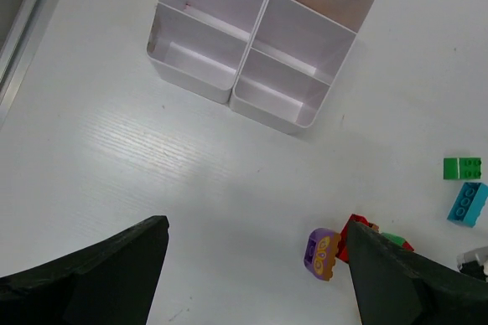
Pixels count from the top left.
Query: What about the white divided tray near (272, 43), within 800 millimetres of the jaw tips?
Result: yes
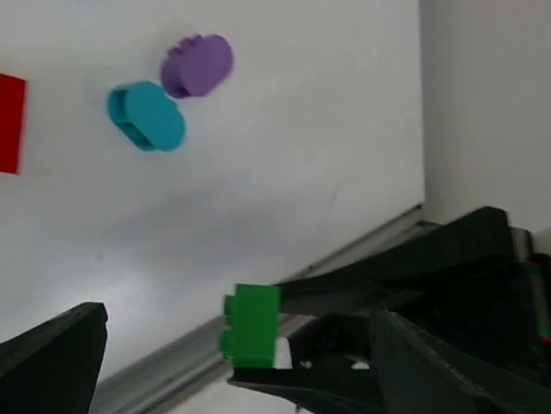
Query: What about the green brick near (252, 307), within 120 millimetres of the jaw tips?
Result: yes
